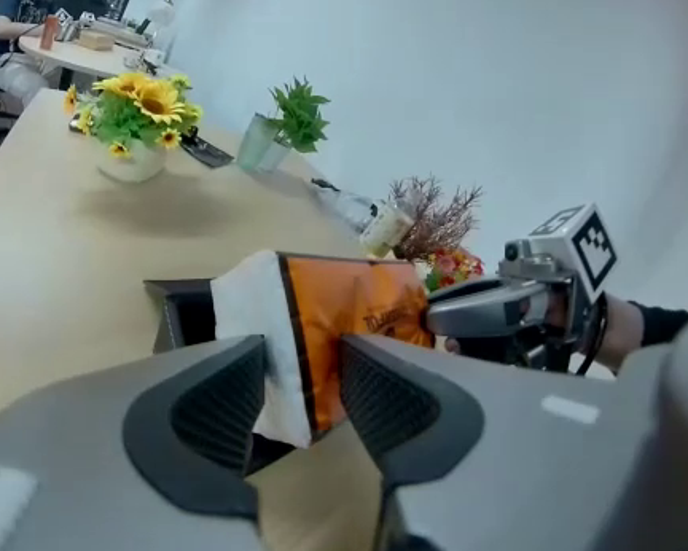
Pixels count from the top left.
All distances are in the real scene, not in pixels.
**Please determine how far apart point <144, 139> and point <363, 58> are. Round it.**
106 cm.

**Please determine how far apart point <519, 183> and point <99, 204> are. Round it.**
104 cm.

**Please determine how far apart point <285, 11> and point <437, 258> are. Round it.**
183 cm.

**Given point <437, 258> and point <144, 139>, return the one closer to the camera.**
Point <144, 139>.

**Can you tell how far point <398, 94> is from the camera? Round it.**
80 cm.

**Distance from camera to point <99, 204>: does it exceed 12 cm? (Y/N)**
Y.

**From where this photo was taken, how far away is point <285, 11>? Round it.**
96 cm.

